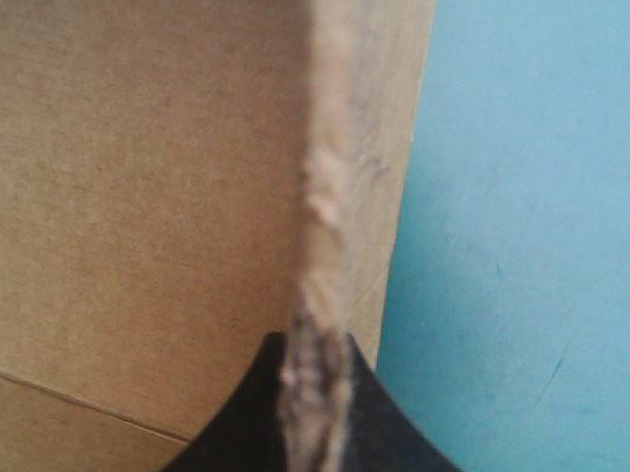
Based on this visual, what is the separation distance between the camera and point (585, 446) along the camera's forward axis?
11.43 inches

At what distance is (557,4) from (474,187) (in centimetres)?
11.0

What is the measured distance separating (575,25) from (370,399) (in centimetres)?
29.4

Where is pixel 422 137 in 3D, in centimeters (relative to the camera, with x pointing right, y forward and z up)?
(5.9, 32.3, 5.4)

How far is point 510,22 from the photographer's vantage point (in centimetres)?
32.4

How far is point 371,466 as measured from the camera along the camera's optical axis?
0.075m

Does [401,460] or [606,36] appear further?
[606,36]

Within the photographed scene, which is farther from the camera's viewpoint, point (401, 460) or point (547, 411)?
point (547, 411)

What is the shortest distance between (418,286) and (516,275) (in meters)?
0.049

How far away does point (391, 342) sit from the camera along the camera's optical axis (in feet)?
1.026

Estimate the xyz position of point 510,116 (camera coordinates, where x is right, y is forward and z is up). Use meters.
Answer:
(0.104, 0.317, 0.064)

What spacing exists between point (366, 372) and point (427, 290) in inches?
8.53

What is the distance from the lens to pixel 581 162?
1.012 ft

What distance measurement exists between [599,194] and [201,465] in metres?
0.285

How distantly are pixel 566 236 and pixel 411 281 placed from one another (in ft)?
0.266

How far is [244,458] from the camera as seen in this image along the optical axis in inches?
2.98

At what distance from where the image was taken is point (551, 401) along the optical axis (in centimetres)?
29.5

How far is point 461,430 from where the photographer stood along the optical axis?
0.986 ft

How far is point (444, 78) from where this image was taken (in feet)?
1.067

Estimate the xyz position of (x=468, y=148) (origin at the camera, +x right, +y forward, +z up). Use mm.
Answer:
(82, 319, 47)

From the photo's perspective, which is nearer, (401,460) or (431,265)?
(401,460)
